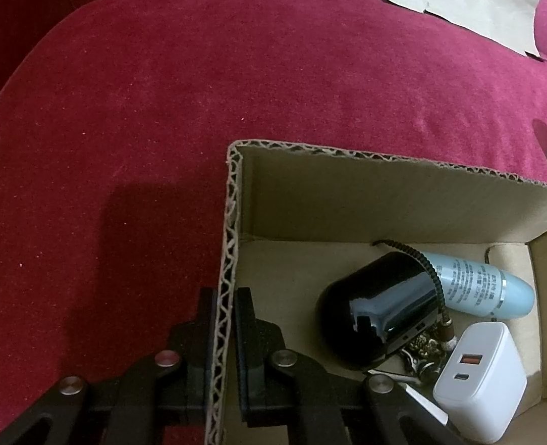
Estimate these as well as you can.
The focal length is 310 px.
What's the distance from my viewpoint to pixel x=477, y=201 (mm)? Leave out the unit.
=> 112
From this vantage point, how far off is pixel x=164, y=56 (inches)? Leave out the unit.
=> 7.8
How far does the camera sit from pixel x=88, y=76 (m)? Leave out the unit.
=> 0.186
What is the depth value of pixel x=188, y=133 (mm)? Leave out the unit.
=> 167
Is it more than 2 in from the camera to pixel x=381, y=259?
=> yep
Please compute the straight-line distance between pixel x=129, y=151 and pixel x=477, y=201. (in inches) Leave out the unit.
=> 7.0
